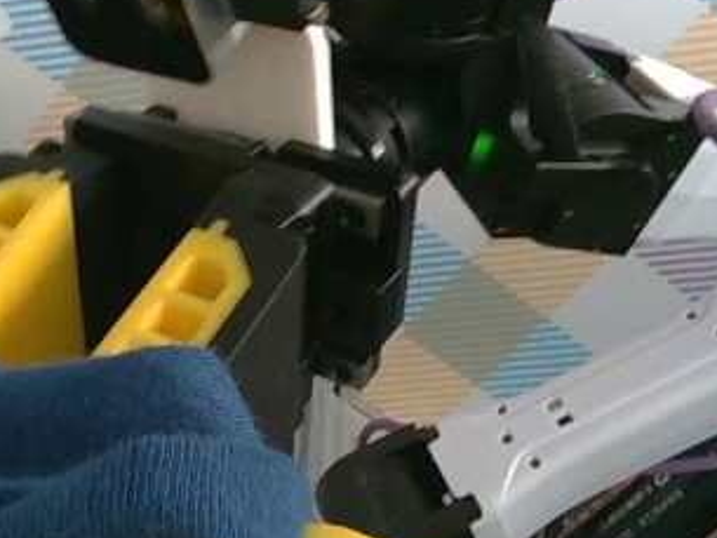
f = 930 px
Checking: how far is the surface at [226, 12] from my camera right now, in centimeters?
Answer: 18.3cm.
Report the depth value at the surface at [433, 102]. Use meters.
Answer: 0.285m.
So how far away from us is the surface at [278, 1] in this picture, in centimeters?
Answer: 18.1cm.
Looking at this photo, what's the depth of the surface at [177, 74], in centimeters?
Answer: 19.3cm.
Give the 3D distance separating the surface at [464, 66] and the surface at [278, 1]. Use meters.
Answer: 0.107m.
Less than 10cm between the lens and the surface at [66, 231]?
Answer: Nope.
